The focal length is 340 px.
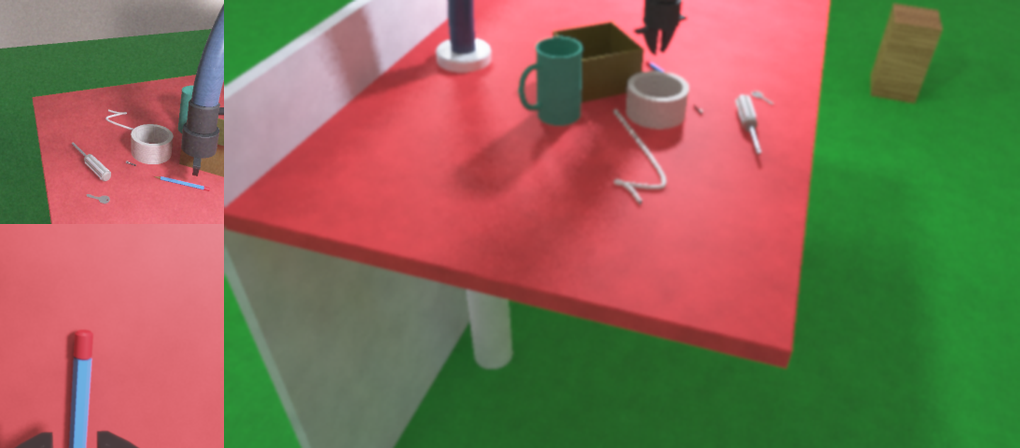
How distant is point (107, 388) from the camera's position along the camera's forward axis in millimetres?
145

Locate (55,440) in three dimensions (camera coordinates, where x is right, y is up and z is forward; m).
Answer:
(-0.025, -0.047, 0.149)

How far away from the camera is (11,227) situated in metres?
0.124

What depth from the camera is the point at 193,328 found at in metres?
0.143

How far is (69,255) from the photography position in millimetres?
129

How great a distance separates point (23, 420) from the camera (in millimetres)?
145

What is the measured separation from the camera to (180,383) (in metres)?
0.149

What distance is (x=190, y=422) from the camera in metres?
0.155

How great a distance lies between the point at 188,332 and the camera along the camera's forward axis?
0.143 meters

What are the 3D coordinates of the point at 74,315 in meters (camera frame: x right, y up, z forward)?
(-0.015, 0.008, 0.135)

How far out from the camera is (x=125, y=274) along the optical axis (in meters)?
0.133
